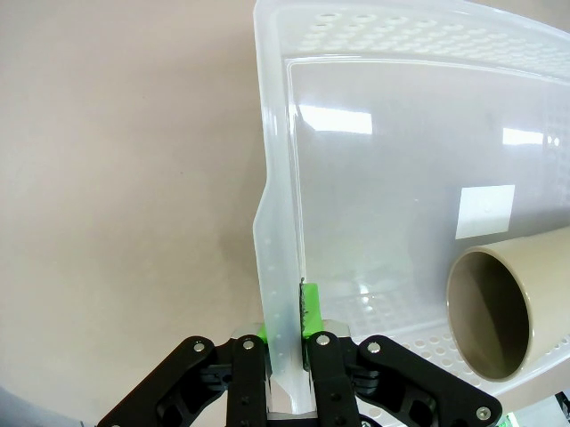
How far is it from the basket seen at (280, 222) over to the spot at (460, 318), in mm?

167 mm

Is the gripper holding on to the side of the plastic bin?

Yes, by its side wall

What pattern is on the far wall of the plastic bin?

Rows of small holes or dots

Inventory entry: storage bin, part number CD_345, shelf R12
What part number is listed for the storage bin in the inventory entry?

CD_345

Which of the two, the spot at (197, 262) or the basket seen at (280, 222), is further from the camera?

the spot at (197, 262)

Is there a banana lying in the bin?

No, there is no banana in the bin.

